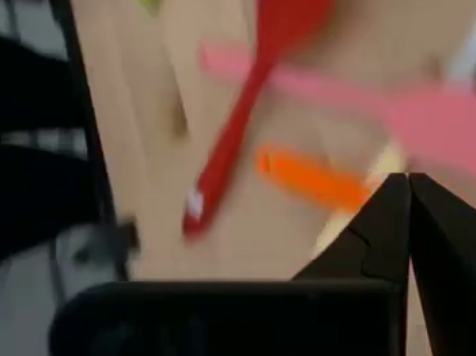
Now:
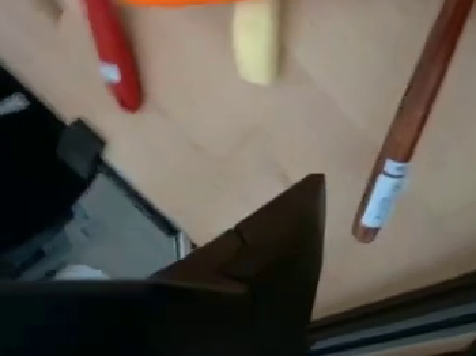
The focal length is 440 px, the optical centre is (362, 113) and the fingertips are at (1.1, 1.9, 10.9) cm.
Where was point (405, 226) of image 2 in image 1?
out of view
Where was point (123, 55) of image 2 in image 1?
[214, 192]
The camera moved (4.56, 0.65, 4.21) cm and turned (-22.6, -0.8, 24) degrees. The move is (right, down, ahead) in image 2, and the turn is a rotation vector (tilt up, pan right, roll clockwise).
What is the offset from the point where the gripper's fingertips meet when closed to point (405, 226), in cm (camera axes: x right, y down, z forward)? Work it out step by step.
Same point in image 1: out of view, so can't triangulate
Estimated depth ≈ 22.4 cm
Right of the camera = (x − centre x) × depth / focal length = (405 − 362) × 22.4 / 440 = 2.2 cm
Down from the camera = (y − centre y) × depth / focal length = (226 − 113) × 22.4 / 440 = 5.8 cm
From the fingertips = (right, down, depth) − fingertips = (2.2, 5.8, 22.4) − (1.1, 1.9, 10.9) = (1.1, 3.9, 11.5) cm
Between the fingers? no
